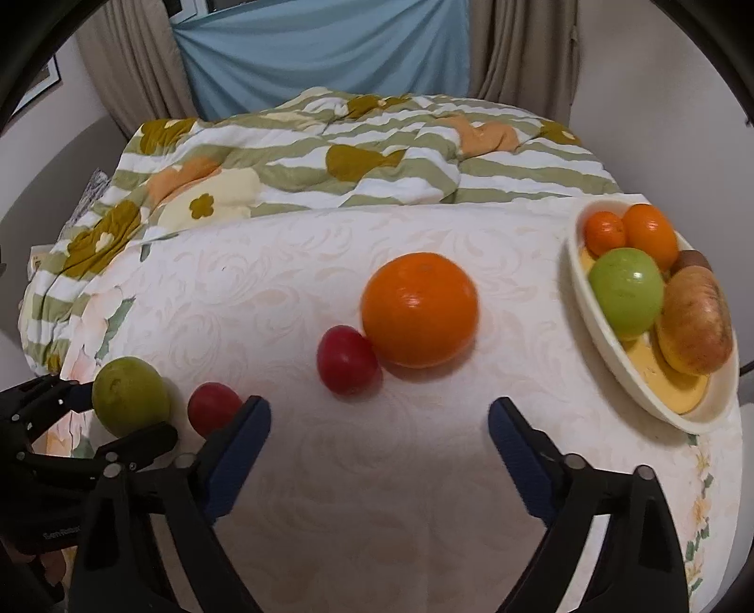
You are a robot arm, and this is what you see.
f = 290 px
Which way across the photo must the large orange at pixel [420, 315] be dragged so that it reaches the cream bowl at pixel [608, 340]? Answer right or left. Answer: right
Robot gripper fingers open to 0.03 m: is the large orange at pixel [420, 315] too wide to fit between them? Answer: Yes
